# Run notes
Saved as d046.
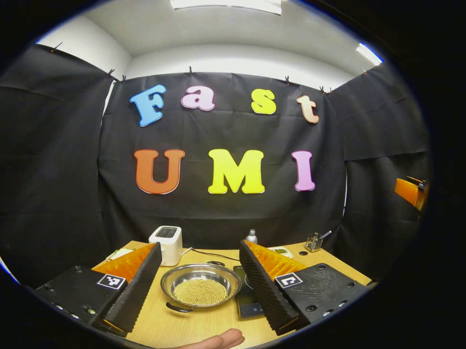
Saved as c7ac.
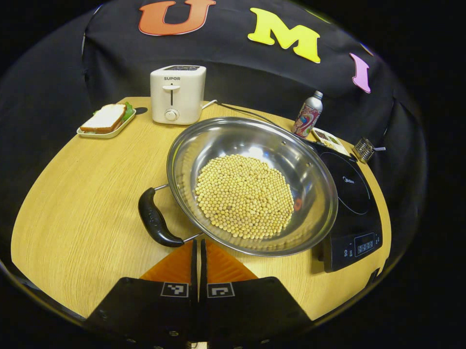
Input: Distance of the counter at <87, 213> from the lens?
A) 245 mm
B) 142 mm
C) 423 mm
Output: B) 142 mm
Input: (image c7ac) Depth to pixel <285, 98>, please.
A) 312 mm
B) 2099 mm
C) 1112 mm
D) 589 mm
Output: D) 589 mm
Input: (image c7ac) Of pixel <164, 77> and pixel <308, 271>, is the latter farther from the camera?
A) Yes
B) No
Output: B) No
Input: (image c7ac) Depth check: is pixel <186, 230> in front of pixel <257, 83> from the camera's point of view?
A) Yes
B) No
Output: A) Yes
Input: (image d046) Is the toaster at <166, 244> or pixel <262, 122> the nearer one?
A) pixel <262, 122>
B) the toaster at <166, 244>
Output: B) the toaster at <166, 244>
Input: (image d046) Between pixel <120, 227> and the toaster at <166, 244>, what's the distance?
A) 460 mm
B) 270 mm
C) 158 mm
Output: A) 460 mm
